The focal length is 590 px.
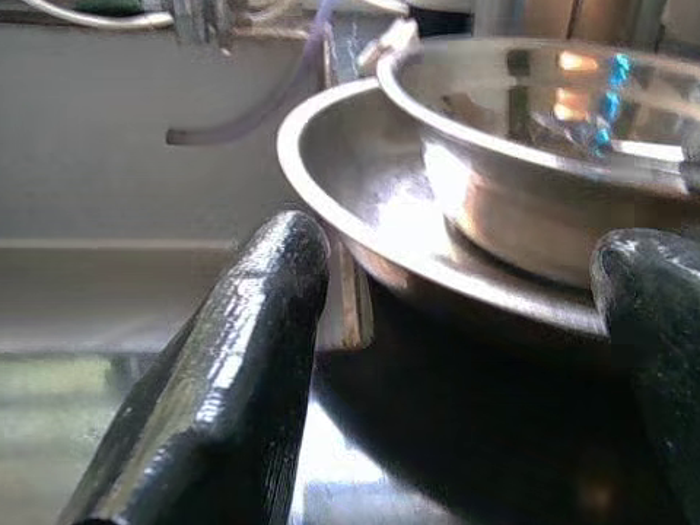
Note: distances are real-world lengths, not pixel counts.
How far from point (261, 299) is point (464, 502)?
0.062 m

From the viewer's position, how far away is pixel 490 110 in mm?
215

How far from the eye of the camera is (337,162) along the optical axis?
0.657 feet

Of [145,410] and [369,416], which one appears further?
[369,416]

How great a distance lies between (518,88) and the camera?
218 mm

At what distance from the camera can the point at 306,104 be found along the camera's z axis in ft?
0.658

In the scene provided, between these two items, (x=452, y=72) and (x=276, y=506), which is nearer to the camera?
(x=276, y=506)

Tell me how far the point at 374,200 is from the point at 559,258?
6.9 centimetres

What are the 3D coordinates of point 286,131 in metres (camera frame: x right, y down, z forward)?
(-0.020, -0.041, 0.182)

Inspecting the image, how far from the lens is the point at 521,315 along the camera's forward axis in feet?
0.380

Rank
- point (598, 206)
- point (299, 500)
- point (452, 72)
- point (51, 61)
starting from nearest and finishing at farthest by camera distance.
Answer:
point (299, 500) → point (598, 206) → point (452, 72) → point (51, 61)

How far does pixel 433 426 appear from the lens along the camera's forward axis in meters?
0.121

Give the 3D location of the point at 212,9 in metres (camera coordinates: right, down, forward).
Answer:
(-0.090, -0.165, 0.374)

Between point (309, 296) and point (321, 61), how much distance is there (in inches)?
16.62

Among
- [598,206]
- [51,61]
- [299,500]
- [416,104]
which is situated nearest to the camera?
[299,500]

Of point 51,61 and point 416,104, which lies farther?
point 51,61

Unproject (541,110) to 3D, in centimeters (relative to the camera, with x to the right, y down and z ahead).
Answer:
(7.3, -5.8, 21.6)

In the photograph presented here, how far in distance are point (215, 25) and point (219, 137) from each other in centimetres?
16.0

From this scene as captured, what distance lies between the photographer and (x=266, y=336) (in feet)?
0.220

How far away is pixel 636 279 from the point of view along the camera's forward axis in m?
0.083

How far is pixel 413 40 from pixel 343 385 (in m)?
0.293

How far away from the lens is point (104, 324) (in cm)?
49.4

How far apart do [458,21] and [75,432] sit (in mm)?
403
